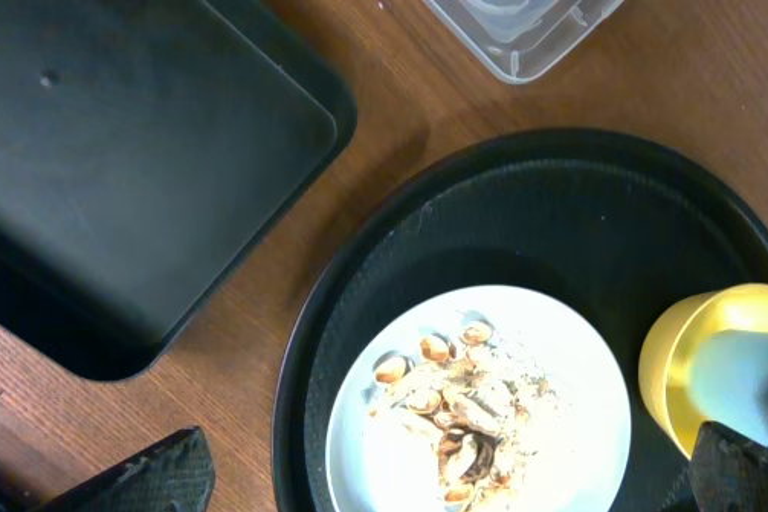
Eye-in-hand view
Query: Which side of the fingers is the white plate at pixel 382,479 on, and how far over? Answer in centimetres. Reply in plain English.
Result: The horizontal offset in the image from the tool tip to the white plate is 4.4cm to the left.
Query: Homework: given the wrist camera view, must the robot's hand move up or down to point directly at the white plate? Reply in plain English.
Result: Pointing the TCP at the white plate means moving it in the image down.
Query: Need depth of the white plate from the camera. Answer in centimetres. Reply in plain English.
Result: The image puts the white plate at a depth of 29.7cm.
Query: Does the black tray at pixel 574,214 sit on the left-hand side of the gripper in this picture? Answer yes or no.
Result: no
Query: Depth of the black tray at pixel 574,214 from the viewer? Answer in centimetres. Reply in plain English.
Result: From the lens, the black tray at pixel 574,214 is about 31.8cm away.
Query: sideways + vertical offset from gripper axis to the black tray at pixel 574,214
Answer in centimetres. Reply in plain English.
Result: In the gripper's own frame, pointing the fingers straight at the black tray at pixel 574,214 calls for a shift of 7.6cm to the right and 3.3cm down.
